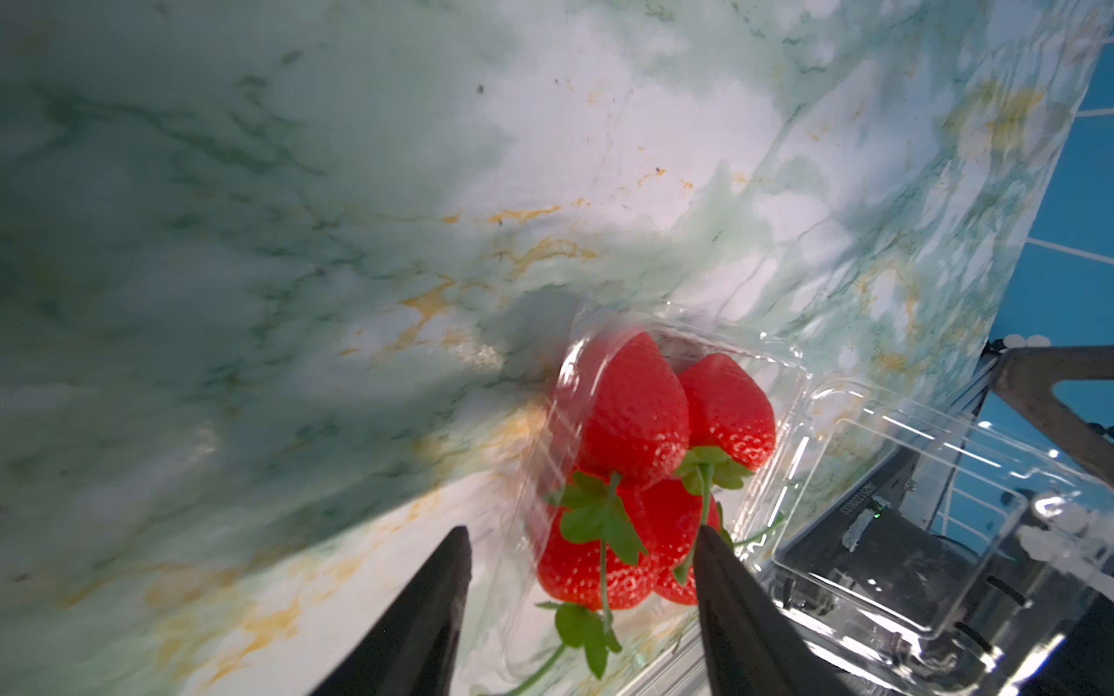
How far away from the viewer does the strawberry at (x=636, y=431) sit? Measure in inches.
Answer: Looks like 4.2 inches.
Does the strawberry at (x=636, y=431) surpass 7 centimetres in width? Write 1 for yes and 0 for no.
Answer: 0
